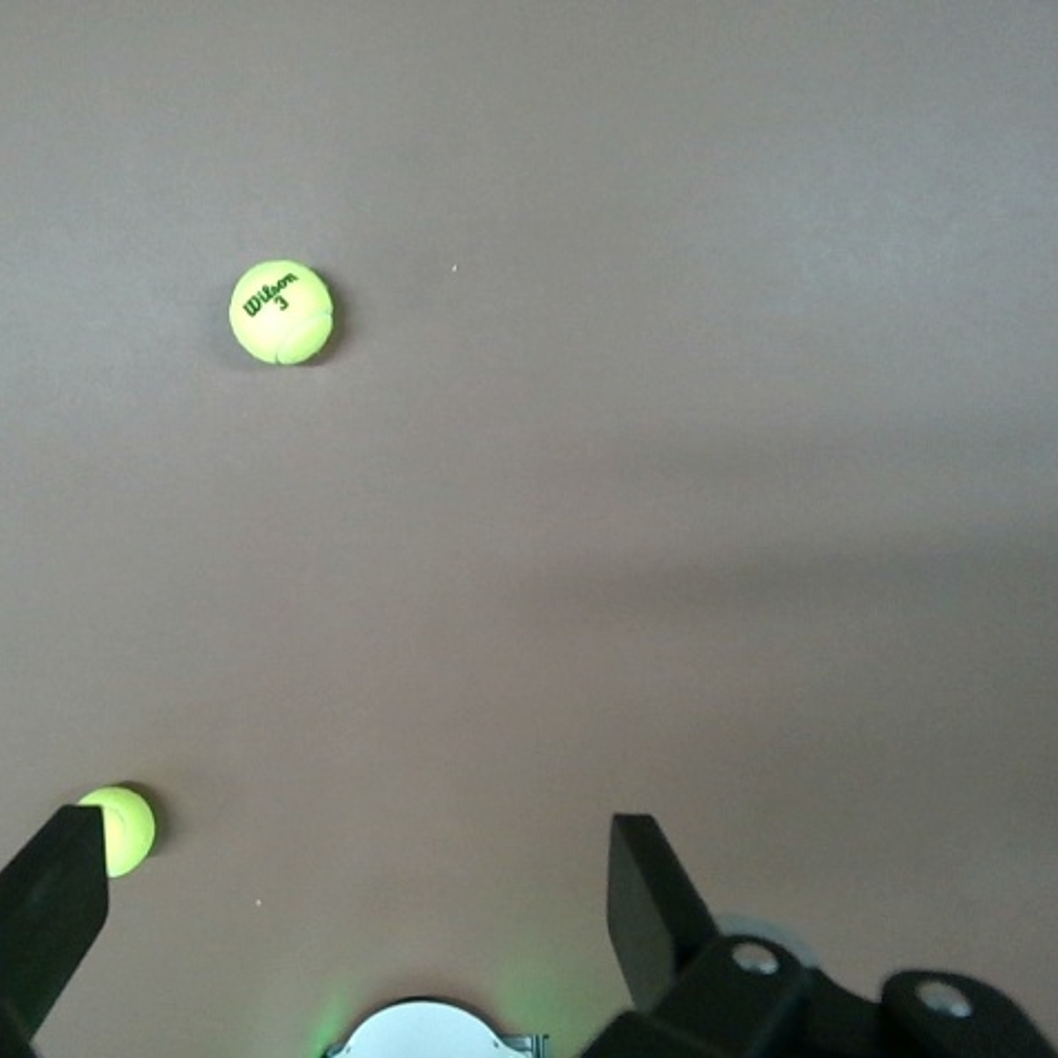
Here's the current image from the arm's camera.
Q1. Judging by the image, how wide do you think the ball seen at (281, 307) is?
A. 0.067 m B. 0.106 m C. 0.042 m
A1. A. 0.067 m

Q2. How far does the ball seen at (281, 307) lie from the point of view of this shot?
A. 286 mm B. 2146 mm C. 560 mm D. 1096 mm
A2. C. 560 mm

